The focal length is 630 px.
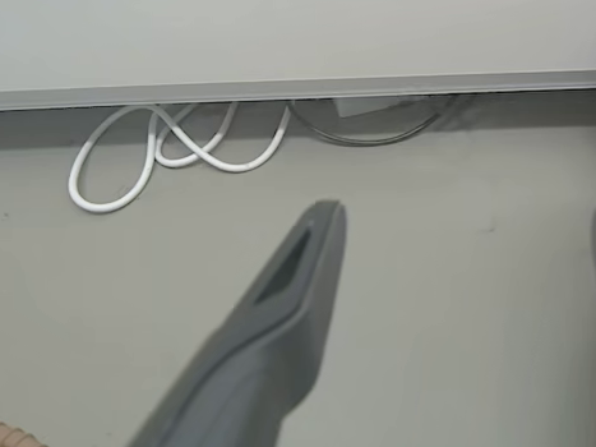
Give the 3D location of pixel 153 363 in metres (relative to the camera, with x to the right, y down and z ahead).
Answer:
(-0.098, 0.099, 0.495)

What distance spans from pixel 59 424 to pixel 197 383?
0.438 m

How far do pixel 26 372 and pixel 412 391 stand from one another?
10.87 inches

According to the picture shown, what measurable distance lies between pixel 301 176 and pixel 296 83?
8.8cm

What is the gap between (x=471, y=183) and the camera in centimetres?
56.3

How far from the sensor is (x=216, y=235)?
576mm

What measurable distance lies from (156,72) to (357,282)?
0.261 metres

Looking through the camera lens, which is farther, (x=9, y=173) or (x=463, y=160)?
(x=9, y=173)

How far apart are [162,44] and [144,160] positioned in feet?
0.430

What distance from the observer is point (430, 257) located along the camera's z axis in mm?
513

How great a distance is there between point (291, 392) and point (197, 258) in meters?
0.479

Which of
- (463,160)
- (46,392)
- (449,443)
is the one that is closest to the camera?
(449,443)

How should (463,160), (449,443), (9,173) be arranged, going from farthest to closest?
(9,173), (463,160), (449,443)

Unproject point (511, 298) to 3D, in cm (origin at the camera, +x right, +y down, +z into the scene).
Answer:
(16.2, 5.9, 46.7)

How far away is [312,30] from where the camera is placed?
1.767 ft

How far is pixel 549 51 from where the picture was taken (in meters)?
0.515

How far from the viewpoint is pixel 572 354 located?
42.2cm

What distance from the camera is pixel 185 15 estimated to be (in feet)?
1.798

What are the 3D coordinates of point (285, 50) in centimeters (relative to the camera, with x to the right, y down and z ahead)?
(-1.1, -15.0, 55.8)

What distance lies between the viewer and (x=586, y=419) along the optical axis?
1.268ft

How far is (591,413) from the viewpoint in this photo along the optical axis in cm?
38.9

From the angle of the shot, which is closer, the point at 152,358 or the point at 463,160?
the point at 152,358

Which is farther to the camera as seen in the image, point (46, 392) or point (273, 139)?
point (273, 139)
